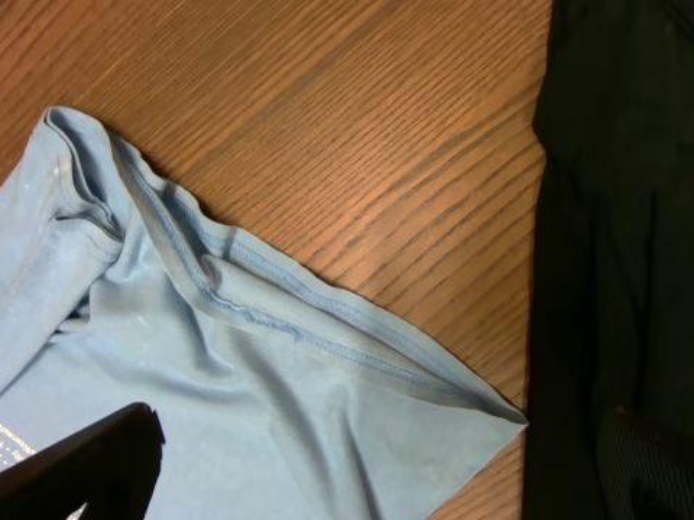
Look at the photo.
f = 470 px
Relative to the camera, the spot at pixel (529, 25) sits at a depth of 25.5 centimeters.
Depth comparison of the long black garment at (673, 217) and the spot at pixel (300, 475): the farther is the spot at pixel (300, 475).
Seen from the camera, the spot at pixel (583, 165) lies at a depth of 24.4 centimeters.
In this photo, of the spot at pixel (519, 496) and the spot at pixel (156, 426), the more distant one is the spot at pixel (519, 496).
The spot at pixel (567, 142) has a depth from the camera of 24.6 centimeters.
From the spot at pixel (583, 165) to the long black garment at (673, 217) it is 5.5 centimeters.
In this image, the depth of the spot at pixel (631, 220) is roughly 24.1 centimeters.
